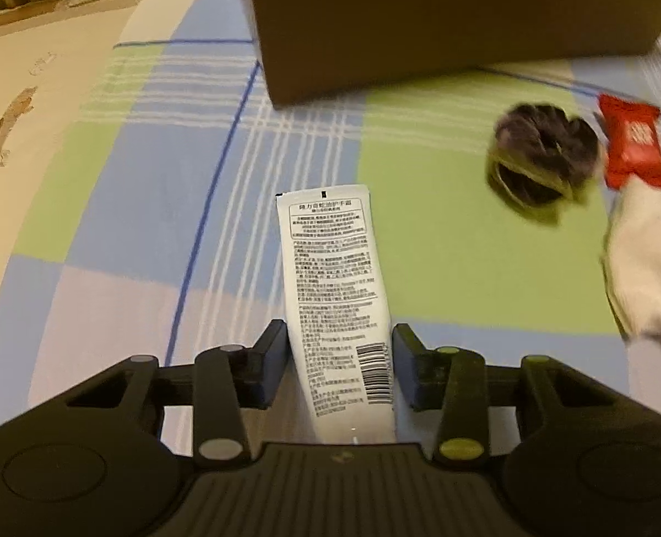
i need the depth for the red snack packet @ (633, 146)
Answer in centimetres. 18.9 cm.
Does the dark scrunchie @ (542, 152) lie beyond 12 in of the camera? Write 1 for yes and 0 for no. 0
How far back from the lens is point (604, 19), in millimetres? 191 mm.
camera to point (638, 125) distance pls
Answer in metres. 0.190 m.
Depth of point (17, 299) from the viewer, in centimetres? 17.7 cm.
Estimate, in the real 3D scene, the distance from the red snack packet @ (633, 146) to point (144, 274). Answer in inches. 11.0 in.
